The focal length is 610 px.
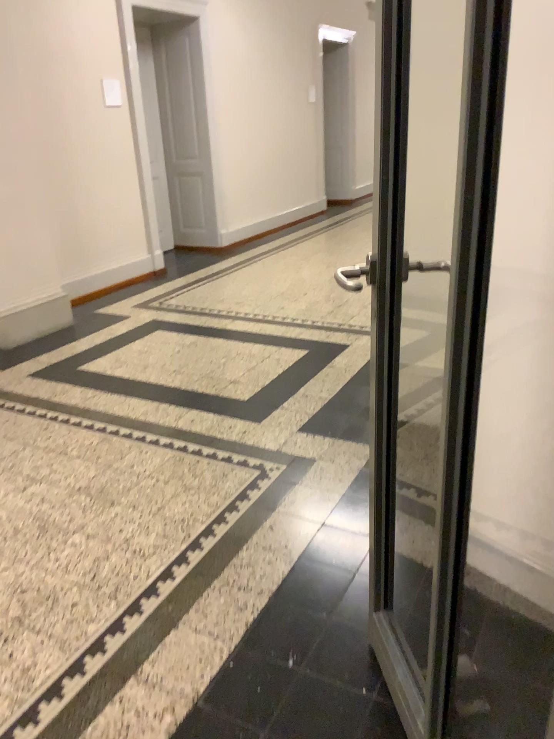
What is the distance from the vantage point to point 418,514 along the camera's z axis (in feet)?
7.84

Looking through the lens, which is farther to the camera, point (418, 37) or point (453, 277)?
point (418, 37)

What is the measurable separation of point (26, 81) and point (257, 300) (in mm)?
2252

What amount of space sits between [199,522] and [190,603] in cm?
41

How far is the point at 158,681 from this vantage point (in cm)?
161

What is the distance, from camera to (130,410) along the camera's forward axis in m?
3.19

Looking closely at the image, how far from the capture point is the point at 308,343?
4008 mm

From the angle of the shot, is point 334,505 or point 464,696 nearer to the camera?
point 464,696

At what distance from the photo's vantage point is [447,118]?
2.46 metres

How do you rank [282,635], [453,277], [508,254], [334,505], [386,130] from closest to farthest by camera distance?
[453,277] → [386,130] → [508,254] → [282,635] → [334,505]

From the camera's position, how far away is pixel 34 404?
10.8 ft

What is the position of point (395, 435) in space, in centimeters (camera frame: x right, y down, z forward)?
(43, 27, 219)

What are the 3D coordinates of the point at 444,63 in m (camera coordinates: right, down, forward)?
(0.65, -1.14, 2.36)

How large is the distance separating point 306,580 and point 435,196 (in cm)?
165

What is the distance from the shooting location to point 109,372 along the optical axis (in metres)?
3.69

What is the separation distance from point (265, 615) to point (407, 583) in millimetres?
433

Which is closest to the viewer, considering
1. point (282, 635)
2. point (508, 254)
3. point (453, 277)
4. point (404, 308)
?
point (453, 277)

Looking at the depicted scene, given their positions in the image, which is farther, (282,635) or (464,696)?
(282,635)

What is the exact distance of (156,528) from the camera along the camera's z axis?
2.24 metres

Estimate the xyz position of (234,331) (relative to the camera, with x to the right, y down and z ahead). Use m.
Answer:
(-0.29, -0.21, 4.29)

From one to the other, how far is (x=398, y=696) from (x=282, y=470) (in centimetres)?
118

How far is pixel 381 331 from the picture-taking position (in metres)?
1.36

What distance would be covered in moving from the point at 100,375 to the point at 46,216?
151cm
